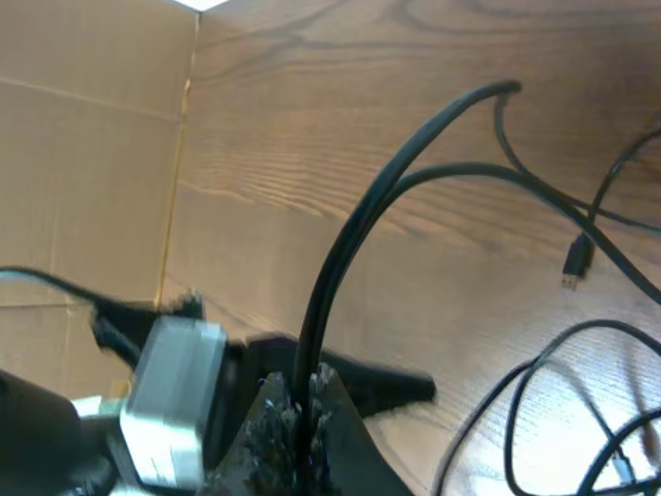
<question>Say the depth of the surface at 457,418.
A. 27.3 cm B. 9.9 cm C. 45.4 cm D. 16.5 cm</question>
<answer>C</answer>
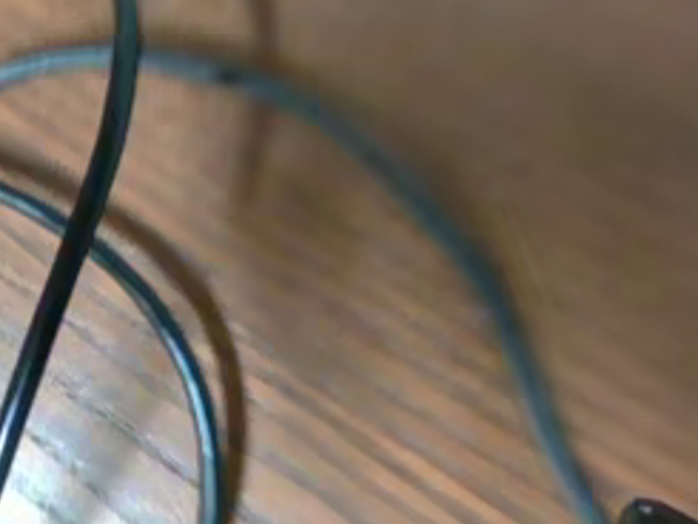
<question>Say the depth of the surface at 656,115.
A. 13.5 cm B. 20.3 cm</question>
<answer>B</answer>
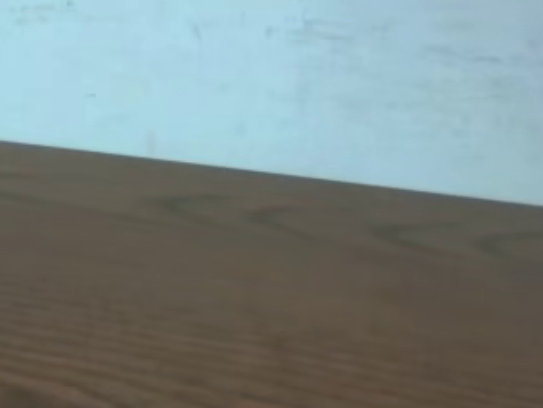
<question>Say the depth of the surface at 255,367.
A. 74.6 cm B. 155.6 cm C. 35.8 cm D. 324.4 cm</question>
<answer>C</answer>
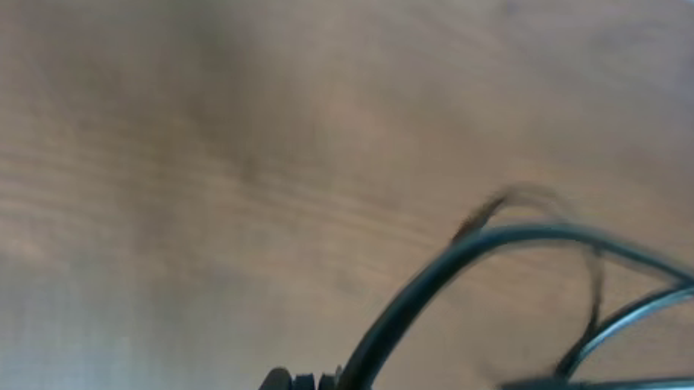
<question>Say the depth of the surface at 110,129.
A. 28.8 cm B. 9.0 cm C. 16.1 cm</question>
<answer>A</answer>
